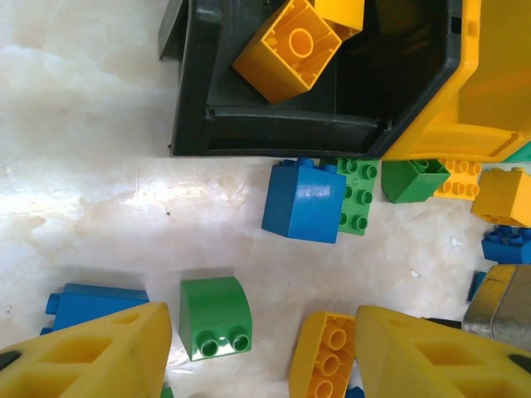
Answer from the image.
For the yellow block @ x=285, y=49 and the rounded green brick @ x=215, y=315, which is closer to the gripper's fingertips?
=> The rounded green brick
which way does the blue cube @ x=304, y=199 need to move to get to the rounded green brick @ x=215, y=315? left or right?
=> Left
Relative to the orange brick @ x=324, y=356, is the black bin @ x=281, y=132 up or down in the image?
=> Up
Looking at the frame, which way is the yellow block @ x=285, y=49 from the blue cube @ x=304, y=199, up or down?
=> Up
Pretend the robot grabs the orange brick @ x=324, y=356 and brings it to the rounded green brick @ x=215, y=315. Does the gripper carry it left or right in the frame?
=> Left
